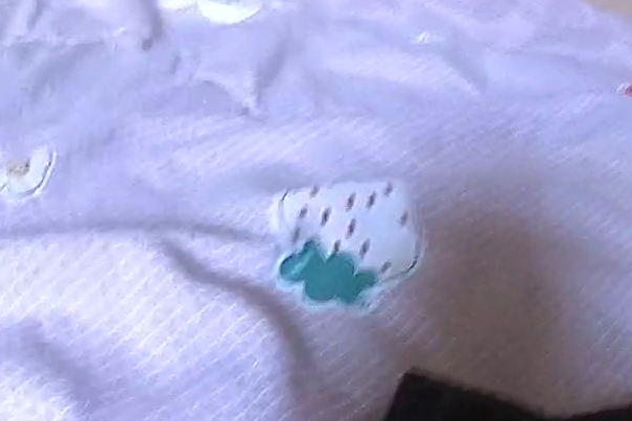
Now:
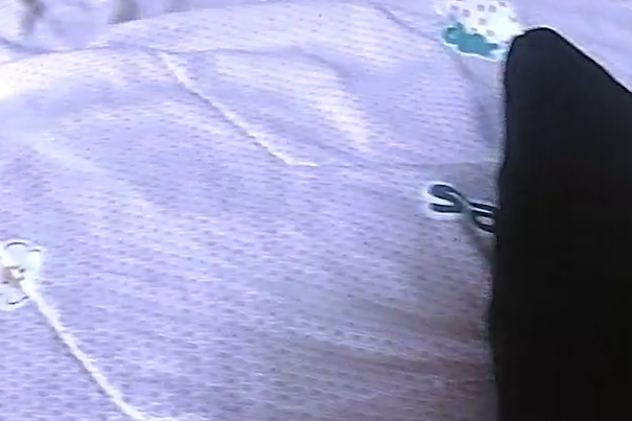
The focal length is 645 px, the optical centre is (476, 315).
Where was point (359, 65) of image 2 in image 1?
[124, 366]
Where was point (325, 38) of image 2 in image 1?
[75, 306]
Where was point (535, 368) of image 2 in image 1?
out of view
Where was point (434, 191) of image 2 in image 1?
out of view
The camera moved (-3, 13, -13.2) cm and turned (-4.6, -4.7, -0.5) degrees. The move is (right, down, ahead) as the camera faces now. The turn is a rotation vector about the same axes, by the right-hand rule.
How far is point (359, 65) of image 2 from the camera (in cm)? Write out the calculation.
In image 1: (124, 366)
Lens distortion: too large to triangulate
Depth by eye ≈ 30.9 cm
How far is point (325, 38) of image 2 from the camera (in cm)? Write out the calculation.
In image 1: (75, 306)
Lens distortion: too large to triangulate
Depth by eye ≈ 31.4 cm
